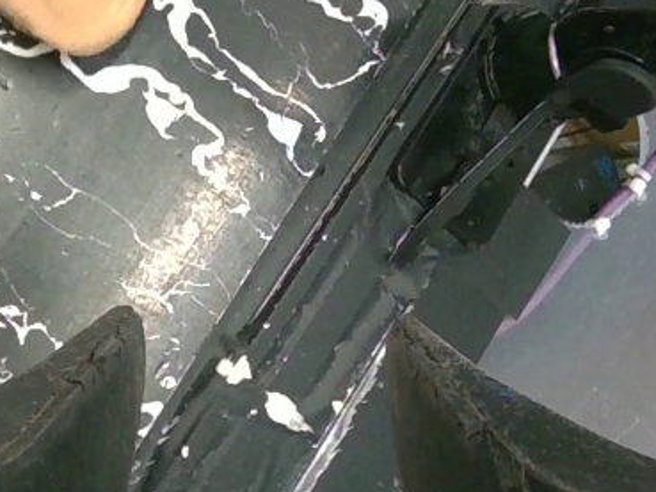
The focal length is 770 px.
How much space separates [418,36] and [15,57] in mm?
208

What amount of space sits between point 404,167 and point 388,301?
0.071m

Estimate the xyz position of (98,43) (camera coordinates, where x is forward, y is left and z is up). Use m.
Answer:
(0.333, 0.102, 0.090)

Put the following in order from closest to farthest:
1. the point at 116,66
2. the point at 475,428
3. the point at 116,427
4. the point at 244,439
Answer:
the point at 475,428
the point at 116,427
the point at 116,66
the point at 244,439

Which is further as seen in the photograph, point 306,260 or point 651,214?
point 651,214

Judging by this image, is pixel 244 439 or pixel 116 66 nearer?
pixel 116 66

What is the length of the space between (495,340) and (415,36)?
0.571ft

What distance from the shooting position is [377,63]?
1.332 ft

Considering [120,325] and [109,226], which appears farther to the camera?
[109,226]

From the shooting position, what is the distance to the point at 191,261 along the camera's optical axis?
0.366 metres

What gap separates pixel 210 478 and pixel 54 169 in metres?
0.167

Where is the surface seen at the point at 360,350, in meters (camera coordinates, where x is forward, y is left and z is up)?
(0.408, -0.016, -0.055)

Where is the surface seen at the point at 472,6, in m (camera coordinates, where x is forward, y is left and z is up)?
(0.429, -0.079, 0.133)

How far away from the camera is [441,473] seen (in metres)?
0.101

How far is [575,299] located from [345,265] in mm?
151

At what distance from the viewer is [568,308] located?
463mm

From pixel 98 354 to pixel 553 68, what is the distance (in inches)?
11.84

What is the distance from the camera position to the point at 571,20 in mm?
329

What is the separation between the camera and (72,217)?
34.2 cm

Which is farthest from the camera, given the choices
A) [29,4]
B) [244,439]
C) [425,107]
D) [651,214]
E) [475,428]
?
[651,214]

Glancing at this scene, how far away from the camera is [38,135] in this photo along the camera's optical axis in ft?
1.098

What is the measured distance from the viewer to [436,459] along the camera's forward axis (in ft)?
0.341

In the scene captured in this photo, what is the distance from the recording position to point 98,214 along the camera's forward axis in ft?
1.138
